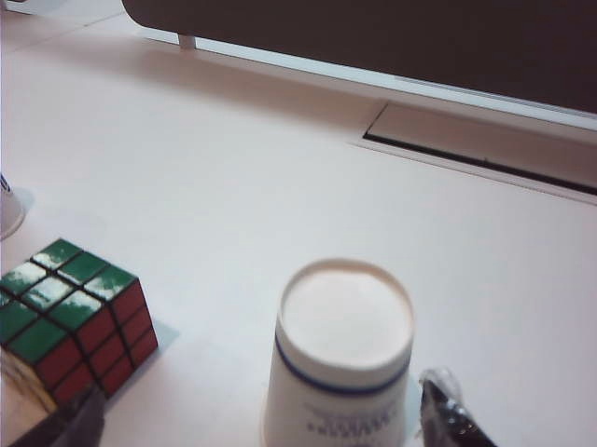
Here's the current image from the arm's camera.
- Horizontally speaking, is the puzzle cube near (77, 328) right of the tool tip? Return a boolean.
- false
- Fingertips: closer than 4 centimeters to the paper cup near (345, 326)? Return a boolean.
- false
- if the hand moves 20 centimeters straight ahead, does it still fall short of the puzzle cube near (77, 328)
Return a boolean.
- false
